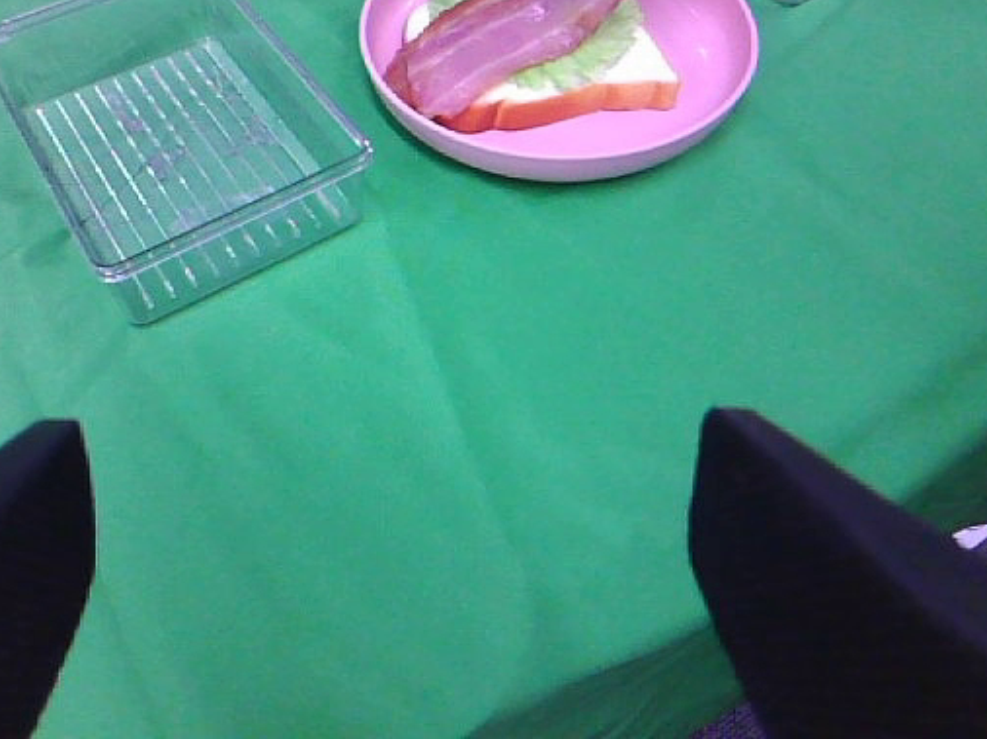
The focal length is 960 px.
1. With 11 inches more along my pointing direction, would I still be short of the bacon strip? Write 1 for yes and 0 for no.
1
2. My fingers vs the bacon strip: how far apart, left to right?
3.1 inches to the right
